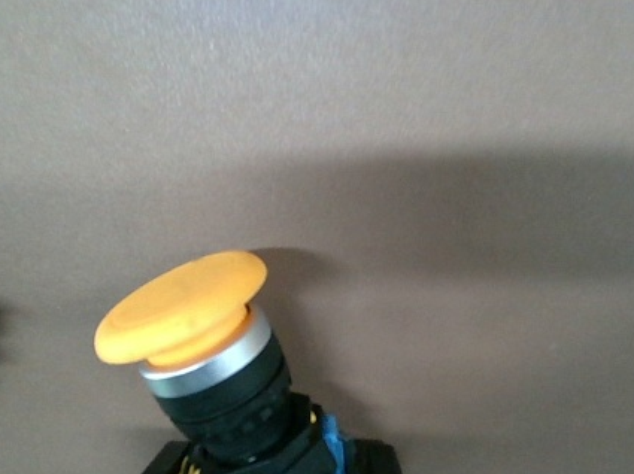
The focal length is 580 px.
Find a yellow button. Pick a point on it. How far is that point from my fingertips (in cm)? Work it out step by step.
Where the fingertips would meet: at (281, 473), depth ≈ 16.4 cm
Yellow button: at (185, 316), depth ≈ 11.4 cm
Ahead = object depth - fingertip depth = 11.4 - 16.4 = -5.0 cm
Right of the fingertips ≈ -1.6 cm
Down from the fingertips ≈ -4.9 cm
Distance = √(ahead² + right² + down²) = √((-5.0)² + (-1.6)² + (-4.9)²) = 7.2 cm
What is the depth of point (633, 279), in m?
0.14
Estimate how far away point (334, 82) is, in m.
0.13
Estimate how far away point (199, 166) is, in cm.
14.2
